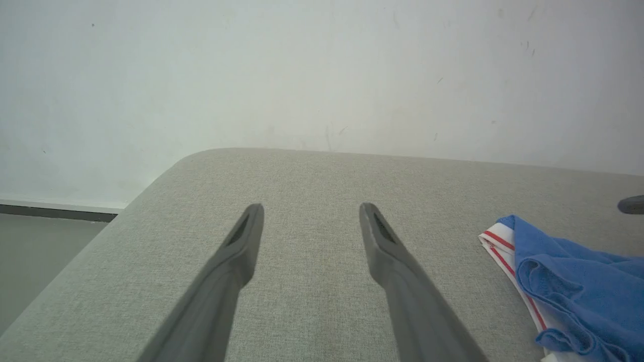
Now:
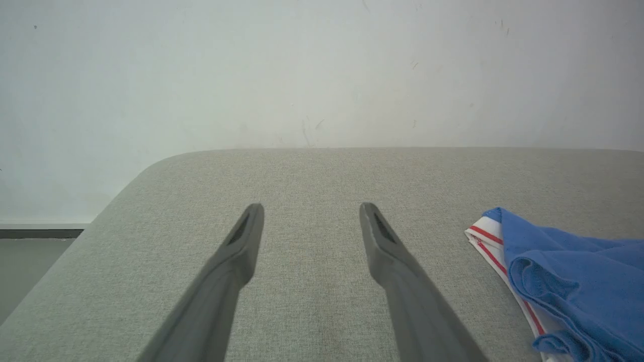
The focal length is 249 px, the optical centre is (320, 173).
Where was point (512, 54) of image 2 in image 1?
[538, 74]
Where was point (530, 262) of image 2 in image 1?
[538, 264]
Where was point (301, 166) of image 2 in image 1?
[325, 167]
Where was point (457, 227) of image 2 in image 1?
[471, 232]
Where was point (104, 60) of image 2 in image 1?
[152, 59]
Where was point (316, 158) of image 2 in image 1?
[339, 161]
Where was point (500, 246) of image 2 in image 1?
[511, 252]
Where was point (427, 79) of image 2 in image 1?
[451, 94]
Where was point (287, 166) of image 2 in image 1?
[312, 166]
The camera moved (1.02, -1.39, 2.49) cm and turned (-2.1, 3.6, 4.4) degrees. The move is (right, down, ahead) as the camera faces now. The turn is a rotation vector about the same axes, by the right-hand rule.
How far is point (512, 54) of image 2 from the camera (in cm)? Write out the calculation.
Match in image 1: (538, 74)
Lens distortion: too large to triangulate
Estimated depth: about 51.4 cm
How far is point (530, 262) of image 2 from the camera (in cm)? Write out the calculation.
Match in image 1: (538, 264)
Lens distortion: too large to triangulate
Estimated depth: about 19.3 cm
